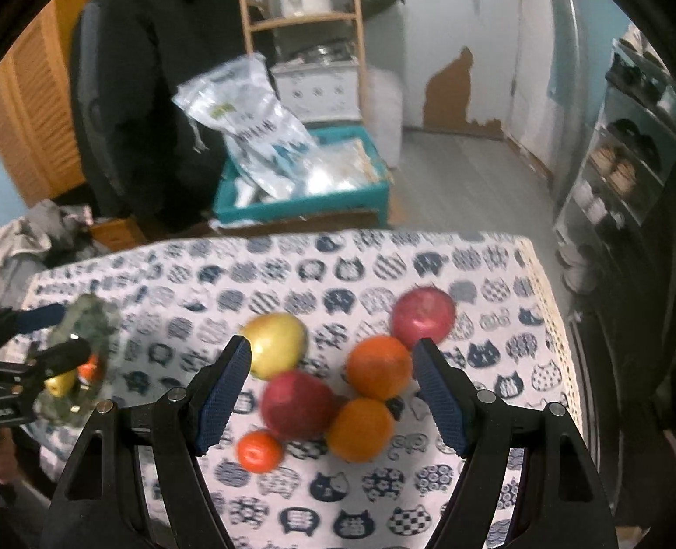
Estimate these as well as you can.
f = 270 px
**need distance the point at column 356, row 71 to the point at column 542, row 350
Report lengths in metres.**
Roughly 0.682 meters.

**depth of the point at column 350, row 99
Report lengths in metres.**
Roughly 0.593 meters.

**If you stretched a string from the point at column 181, row 118 straight to the point at column 291, row 349, how long would it be, in metres?**
Roughly 0.584 meters.

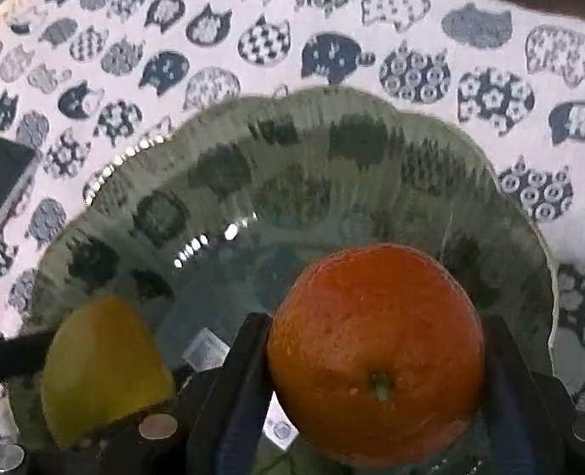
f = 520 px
**need distance the point at column 448, row 426 to the point at column 292, row 336
Report lengths in metres.**
Roughly 0.035 meters.

**depth of the point at column 209, row 472
Report lengths in metres.**
Roughly 0.075 meters.

**If you stretched a string from the point at column 145, row 222 straight to the point at column 209, row 472, how long would it be, in metres?**
Roughly 0.226 meters.

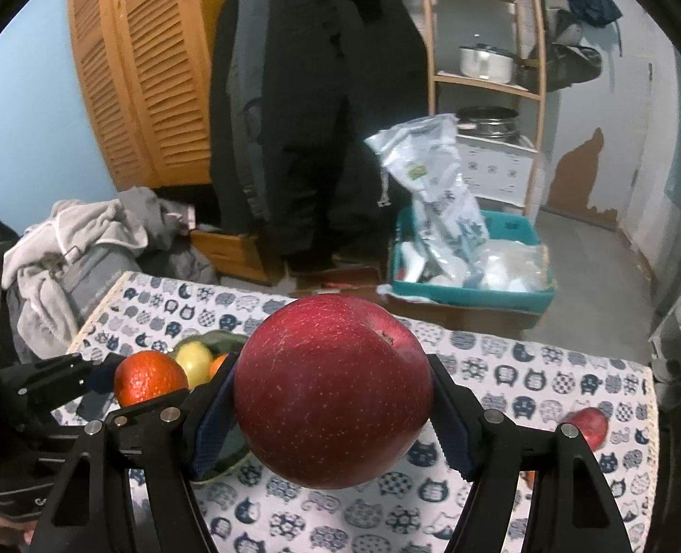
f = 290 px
**need distance the point at column 457, row 296 to the point at column 223, row 268
Report lengths in metres.**
Roughly 0.852 meters.

**depth of the point at column 358, row 152
Report lengths in metres.**
Roughly 0.561 meters.

**If you stretched a string from the point at column 282, row 173 straight to the point at column 217, row 212, how long would it be, in metres?**
Roughly 0.569 meters.

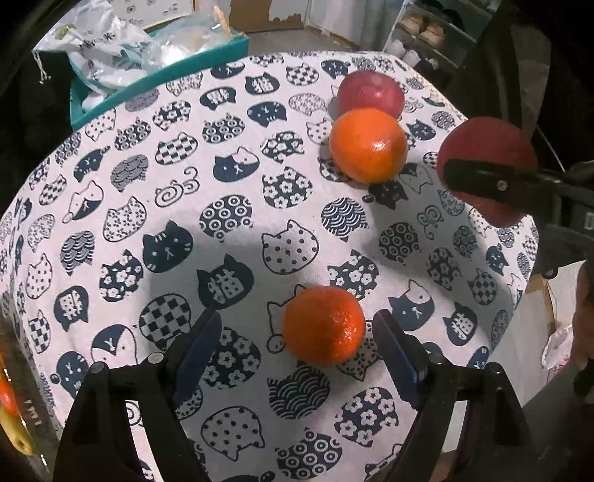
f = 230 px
**need distance the point at column 131, row 257 to the point at column 178, row 226
Report lengths in metres.**
Roughly 0.043 meters.

**depth of the point at column 131, row 257
Report lengths in metres.**
Roughly 0.135 meters.

**If you stretched a string from the point at column 218, row 359 straight to the point at column 320, row 429, how long would it be, in metres?**
Roughly 0.079 meters.

